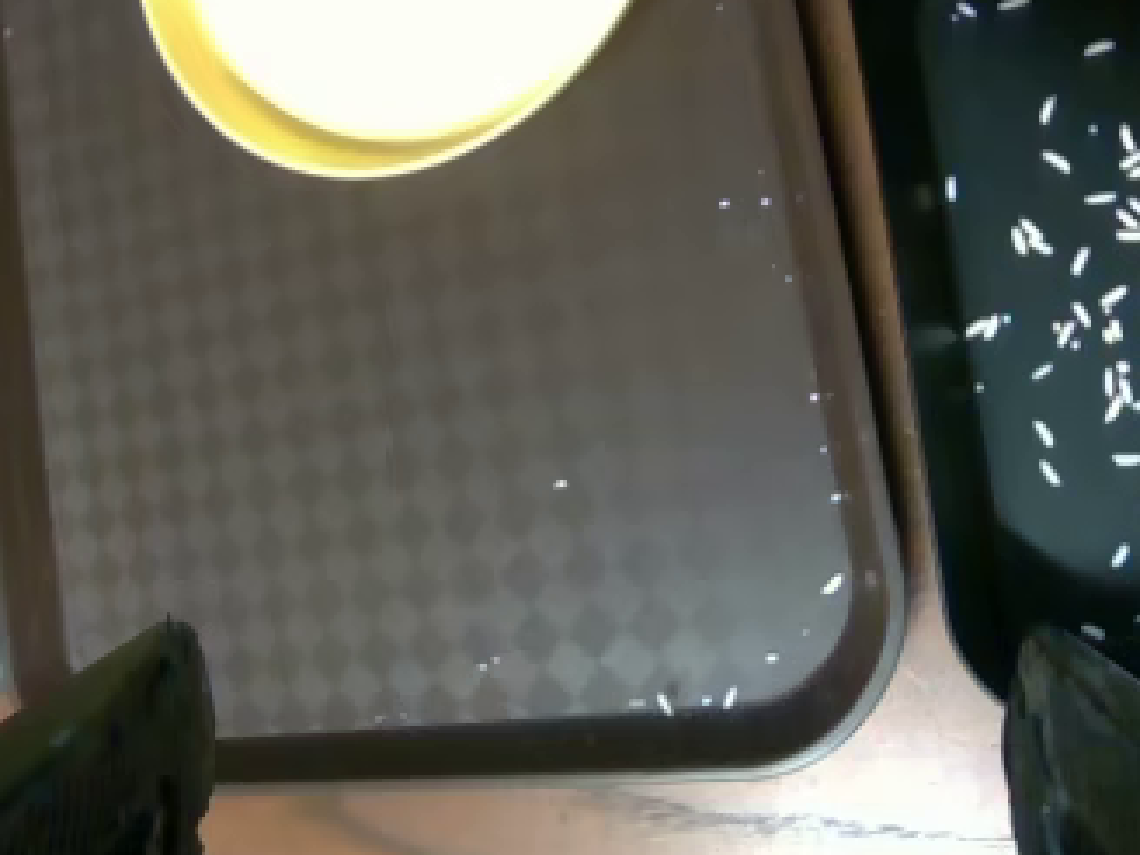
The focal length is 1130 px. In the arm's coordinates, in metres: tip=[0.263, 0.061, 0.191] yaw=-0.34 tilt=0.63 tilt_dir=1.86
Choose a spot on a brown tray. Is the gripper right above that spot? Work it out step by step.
Brown tray: pixel (432, 526)
Where the gripper would land: (915, 505)
Offset right in the image ≈ -0.137 m
Offset up in the image ≈ -0.012 m
Image right, in the arm's axes = (cos(yaw), sin(yaw)) = (cos(-0.34), sin(-0.34)) = (0.943, -0.333)
Image up, in the arm's axes = (-sin(yaw), cos(yaw)) = (0.333, 0.943)
Move = offset right × image right + offset up × image up = -0.137 × (0.943, -0.333) + (-0.012) × (0.333, 0.943) = (-0.133, 0.034) m
Goal = tip + move = (0.263, 0.061) + (-0.133, 0.034) = (0.130, 0.095) m
Distance to move = √((-0.133)² + 0.034²) = 0.137 m
Lined up (within 0.02 m)? 0.137 ≥ 0.02, so no
